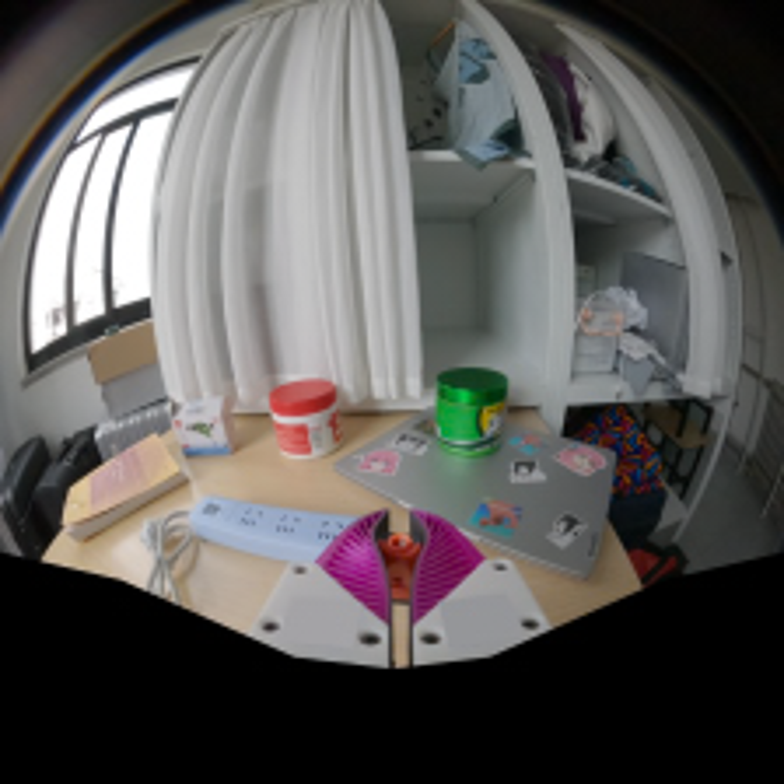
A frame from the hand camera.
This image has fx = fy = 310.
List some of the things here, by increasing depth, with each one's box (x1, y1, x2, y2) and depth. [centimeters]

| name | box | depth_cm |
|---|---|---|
| white power strip | [189, 497, 354, 564] | 24.2 |
| silver laptop | [336, 410, 616, 578] | 27.7 |
| green plastic jar | [434, 368, 508, 455] | 34.0 |
| white jar with red lid | [270, 378, 343, 458] | 38.9 |
| small white box | [172, 396, 234, 455] | 41.1 |
| white curtain | [154, 0, 420, 410] | 44.3 |
| white plastic basket | [570, 290, 623, 374] | 46.8 |
| colorful patterned bag | [574, 406, 665, 497] | 54.8 |

